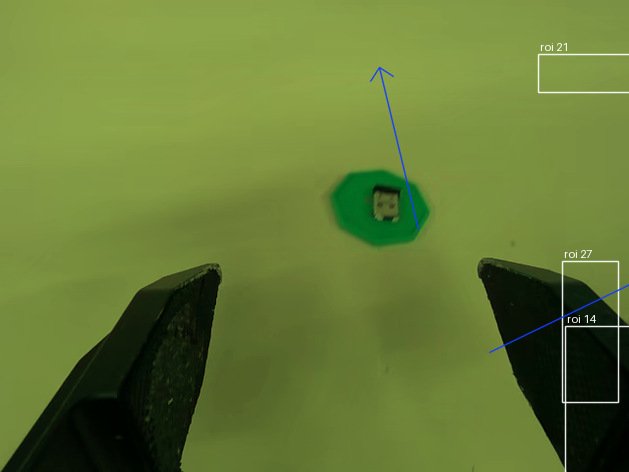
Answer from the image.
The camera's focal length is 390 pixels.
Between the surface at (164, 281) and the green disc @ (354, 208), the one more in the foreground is the surface at (164, 281).
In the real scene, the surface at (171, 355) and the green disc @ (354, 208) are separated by 14.0 cm, point to point.
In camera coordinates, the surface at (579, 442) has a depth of 6.5 cm.
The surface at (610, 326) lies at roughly 6.3 cm from the camera.
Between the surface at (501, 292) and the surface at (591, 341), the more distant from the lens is the surface at (501, 292).
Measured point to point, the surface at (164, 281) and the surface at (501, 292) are 7.8 cm apart.
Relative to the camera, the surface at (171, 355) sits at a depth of 6.9 cm.
